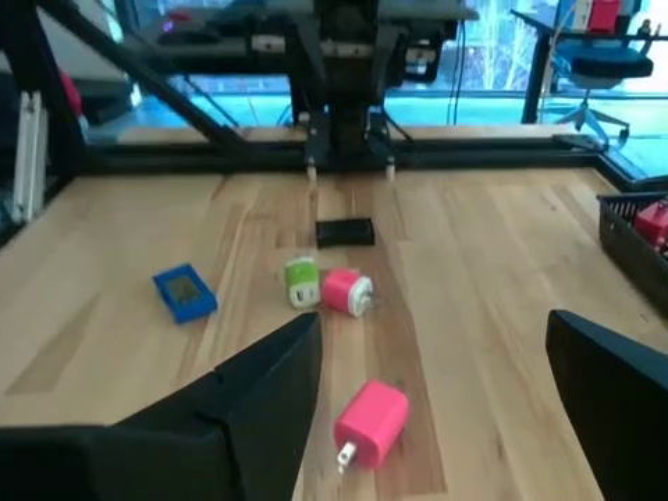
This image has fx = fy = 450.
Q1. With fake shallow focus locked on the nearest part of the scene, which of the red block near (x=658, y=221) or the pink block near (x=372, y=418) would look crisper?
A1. The pink block

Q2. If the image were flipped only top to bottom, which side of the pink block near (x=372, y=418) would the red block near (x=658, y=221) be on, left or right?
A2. Right

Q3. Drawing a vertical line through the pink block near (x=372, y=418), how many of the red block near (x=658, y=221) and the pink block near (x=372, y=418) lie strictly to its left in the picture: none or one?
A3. None

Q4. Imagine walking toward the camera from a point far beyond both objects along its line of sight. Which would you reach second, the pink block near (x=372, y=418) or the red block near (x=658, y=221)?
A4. The pink block

